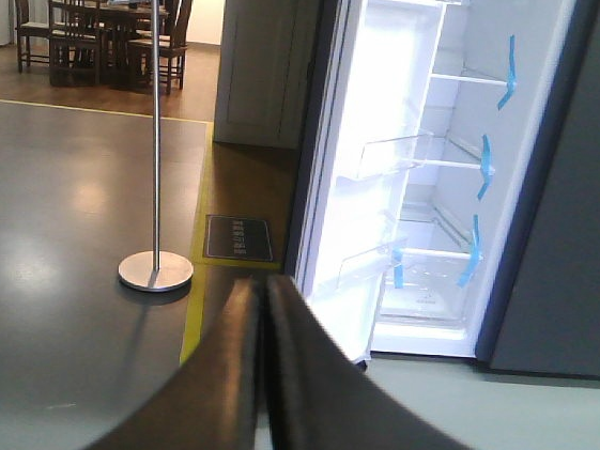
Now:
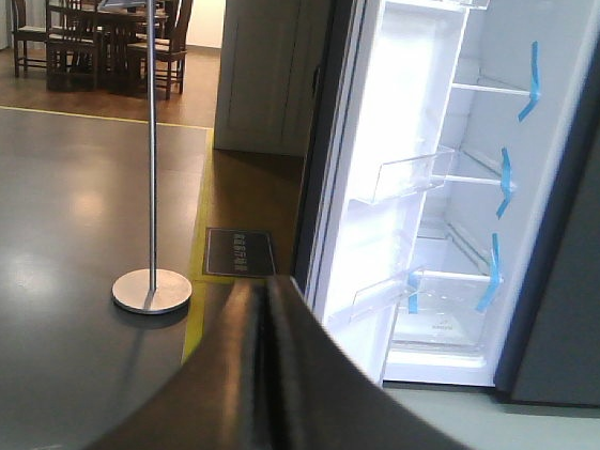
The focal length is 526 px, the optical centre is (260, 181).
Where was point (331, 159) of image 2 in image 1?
[319, 140]
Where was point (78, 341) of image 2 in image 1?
[87, 315]
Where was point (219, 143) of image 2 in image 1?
[219, 136]
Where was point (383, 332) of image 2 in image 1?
[370, 302]
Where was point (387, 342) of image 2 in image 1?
[374, 313]
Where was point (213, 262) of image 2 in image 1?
[213, 246]
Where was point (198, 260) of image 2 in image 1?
[199, 244]
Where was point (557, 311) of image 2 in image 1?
[531, 285]
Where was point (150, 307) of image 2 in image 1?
[154, 285]
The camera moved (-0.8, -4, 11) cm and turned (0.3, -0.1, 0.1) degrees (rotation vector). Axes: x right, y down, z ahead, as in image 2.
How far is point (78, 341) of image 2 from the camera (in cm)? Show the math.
Same point in image 1: (87, 315)
Lens distortion: small
With the camera's turn undone = (87, 315) rotated by (-0.3, 0.1, -0.1) degrees = (88, 318)
Disparity in y = 318 - 341 = -23 px
Pixels from centre = 318 - 181 = 137 px
Depth = (focal length * move down - pixels from centre * move ahead) / disparity = (526 * (-4) - 137 * 11) / (-23) = (-2104 - 1507) / (-23) = -3611 / (-23) = 157.0 cm
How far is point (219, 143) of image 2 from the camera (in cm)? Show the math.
Same point in image 1: (219, 136)
Lens distortion: small
With the camera's turn undone = (219, 136) rotated by (-0.3, 0.1, -0.1) degrees = (220, 139)
Disparity in y = 139 - 143 = -4 px, too small to triangulate
Estimated depth ~ 393.5 cm
